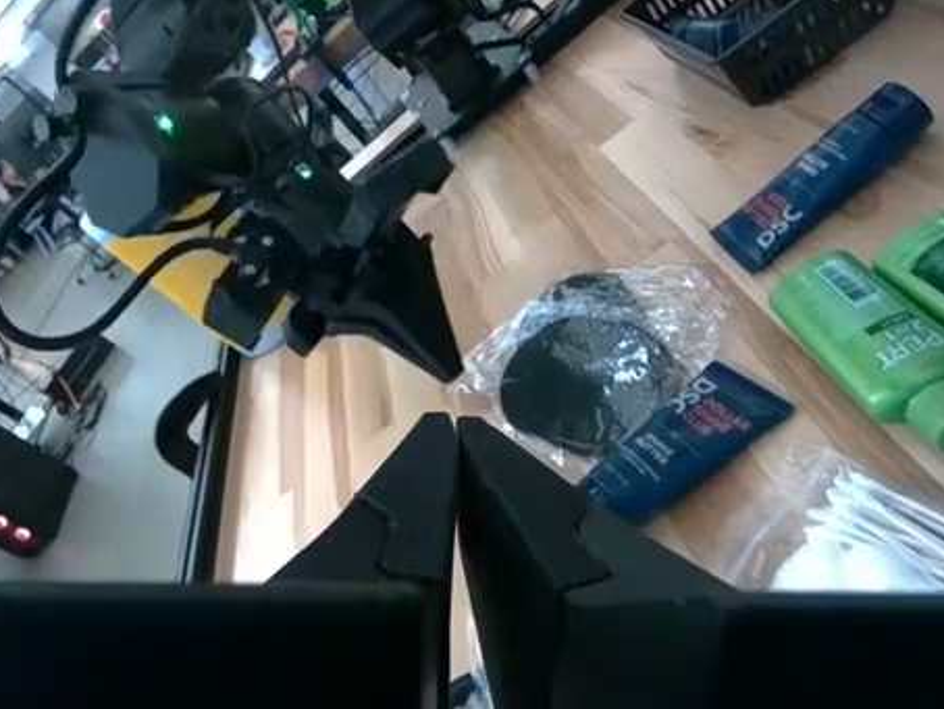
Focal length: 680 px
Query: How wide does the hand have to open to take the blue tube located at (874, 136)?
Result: 3.1 cm
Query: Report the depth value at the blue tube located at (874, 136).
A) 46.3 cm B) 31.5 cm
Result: B)
